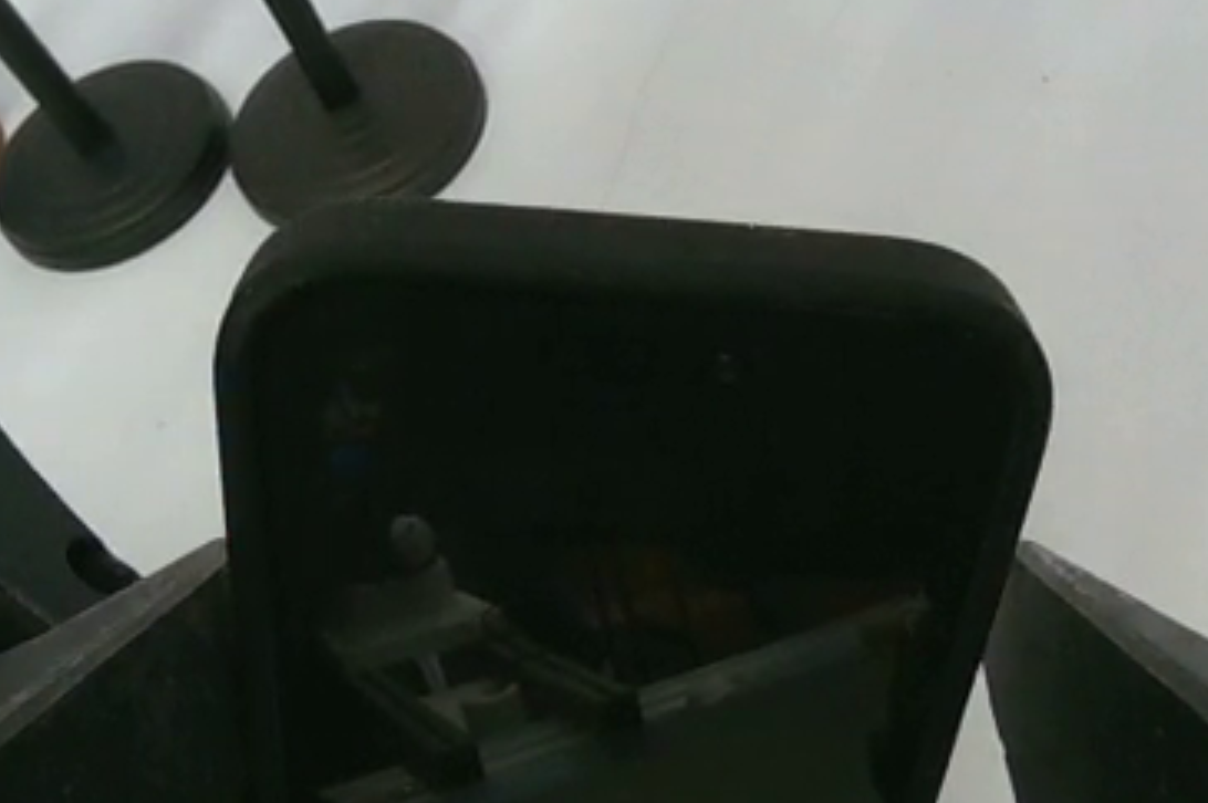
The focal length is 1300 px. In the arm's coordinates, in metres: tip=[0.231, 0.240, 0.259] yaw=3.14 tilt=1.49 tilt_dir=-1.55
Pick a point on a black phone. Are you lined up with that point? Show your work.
Black phone: pixel (628, 515)
Where the gripper would land, going straight down: (621, 574)
Gap right in the image ~ 0.008 m
Gap up in the image ~ -0.007 m, after correcting for the viewing angle (in raw pixels, the point is above the landing spot)
Image right, in the arm's axes = (cos(yaw), sin(yaw)) = (cos(3.14), sin(3.14)) = (-1.000, 0.002)
Image up, in the arm's axes = (-sin(yaw), cos(yaw)) = (-0.002, -1.000)
Move = gap right * image right + gap up * image up = 0.008 * (-1.000, 0.002) + (-0.007) * (-0.002, -1.000) = (-0.008, 0.007) m
New position = tip + move = (0.231, 0.240) + (-0.008, 0.007) = (0.223, 0.247) m
Distance to move = sqrt((-0.008)**2 + 0.007**2) = 0.011 m
Lined up (within 0.02 m)? 0.011 < 0.02, so yes
